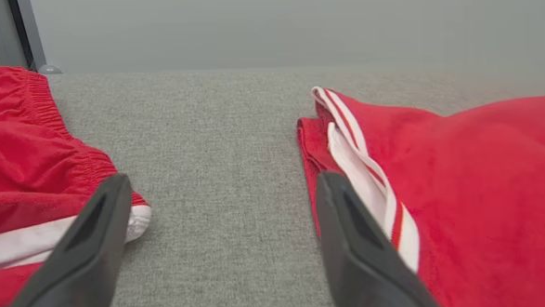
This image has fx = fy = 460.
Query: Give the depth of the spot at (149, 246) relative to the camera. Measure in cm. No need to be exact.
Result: Somewhere near 21 centimeters.
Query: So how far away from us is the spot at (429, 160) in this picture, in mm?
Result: Maybe 244 millimeters.
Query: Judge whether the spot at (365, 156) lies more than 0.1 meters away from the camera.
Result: Yes
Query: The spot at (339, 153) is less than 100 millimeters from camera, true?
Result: No
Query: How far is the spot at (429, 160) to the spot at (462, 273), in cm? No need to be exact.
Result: roughly 7 centimeters
